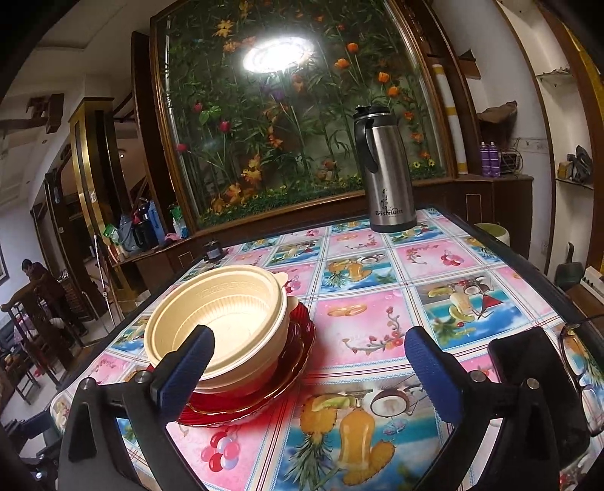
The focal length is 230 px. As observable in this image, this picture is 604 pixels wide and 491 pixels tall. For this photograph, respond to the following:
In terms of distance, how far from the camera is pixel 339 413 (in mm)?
170

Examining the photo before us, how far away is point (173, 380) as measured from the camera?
6.5 cm

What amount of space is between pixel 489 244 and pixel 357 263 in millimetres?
272

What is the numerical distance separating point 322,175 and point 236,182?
56.7 cm

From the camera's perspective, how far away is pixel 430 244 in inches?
16.78

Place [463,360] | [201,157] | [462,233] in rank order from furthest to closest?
[201,157], [462,233], [463,360]

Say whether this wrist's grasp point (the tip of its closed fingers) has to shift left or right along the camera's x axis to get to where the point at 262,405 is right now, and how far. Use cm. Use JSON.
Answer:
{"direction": "left", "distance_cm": 3.8}

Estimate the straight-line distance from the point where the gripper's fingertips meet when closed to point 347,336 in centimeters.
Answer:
15.2

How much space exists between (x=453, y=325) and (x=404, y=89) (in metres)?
1.476

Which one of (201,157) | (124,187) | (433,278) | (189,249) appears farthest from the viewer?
(124,187)

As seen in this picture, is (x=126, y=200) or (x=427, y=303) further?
(x=126, y=200)

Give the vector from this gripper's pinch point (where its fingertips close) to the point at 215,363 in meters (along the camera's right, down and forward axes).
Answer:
(-0.067, 0.037, 0.015)

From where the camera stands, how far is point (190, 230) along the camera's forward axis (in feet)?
5.021

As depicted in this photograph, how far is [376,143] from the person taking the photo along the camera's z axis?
1.501ft

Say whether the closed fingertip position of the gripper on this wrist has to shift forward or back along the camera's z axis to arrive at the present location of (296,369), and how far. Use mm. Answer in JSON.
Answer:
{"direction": "forward", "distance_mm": 62}

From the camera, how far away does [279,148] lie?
1312mm

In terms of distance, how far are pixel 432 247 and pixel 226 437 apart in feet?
1.467

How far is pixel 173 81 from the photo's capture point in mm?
1146

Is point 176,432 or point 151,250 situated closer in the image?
point 176,432

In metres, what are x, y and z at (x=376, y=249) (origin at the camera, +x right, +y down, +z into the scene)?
(0.144, -0.022, 0.474)

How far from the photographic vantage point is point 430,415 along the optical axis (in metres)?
0.139

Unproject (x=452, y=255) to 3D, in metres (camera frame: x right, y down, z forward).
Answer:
(0.259, -0.008, 0.361)

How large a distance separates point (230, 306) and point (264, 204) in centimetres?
128.7

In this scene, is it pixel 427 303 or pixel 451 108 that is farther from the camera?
pixel 451 108

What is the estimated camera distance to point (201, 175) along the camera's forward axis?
4.775ft

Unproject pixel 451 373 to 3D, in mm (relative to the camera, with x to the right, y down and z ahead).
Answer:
(51, 41, 65)

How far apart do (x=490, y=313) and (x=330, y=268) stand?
11.72 inches
